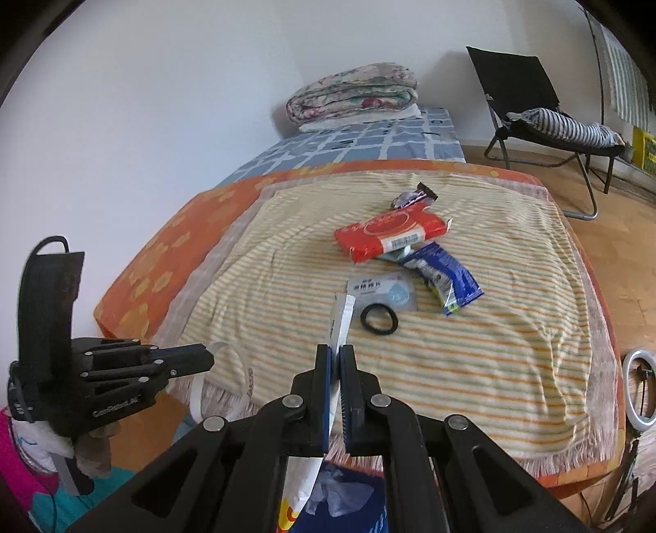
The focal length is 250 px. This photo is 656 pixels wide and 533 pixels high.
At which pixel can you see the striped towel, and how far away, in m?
(451,361), 0.211 m

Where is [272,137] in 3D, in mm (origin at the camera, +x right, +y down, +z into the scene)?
(-340, -875, 1293)

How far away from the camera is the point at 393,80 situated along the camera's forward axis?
896 millimetres

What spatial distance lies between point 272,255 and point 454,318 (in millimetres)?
279

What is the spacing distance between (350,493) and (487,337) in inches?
7.68

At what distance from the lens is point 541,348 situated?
182mm

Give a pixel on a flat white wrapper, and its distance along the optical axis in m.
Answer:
(341, 318), 0.123 m

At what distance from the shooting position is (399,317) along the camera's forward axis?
0.844 feet

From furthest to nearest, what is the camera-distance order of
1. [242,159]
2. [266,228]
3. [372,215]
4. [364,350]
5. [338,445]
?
[242,159] > [266,228] > [372,215] > [364,350] > [338,445]

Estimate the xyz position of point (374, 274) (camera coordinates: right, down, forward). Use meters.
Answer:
(0.056, -0.012, 0.309)

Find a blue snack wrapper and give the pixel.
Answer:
[449, 277]

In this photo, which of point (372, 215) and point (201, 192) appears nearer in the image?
point (372, 215)

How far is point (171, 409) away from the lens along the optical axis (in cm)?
26.1

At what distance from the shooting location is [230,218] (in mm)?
577

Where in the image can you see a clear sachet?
(383,289)

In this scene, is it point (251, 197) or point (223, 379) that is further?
point (251, 197)

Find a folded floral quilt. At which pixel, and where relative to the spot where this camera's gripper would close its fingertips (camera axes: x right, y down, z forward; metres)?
(353,92), offset (0.120, -1.040, 0.906)

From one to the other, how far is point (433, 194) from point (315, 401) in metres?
0.383

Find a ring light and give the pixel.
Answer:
[640, 386]

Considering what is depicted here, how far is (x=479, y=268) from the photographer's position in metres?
0.275

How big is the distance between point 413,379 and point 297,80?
2012mm

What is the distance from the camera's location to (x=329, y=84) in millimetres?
1006

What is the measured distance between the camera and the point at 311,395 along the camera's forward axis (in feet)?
0.278
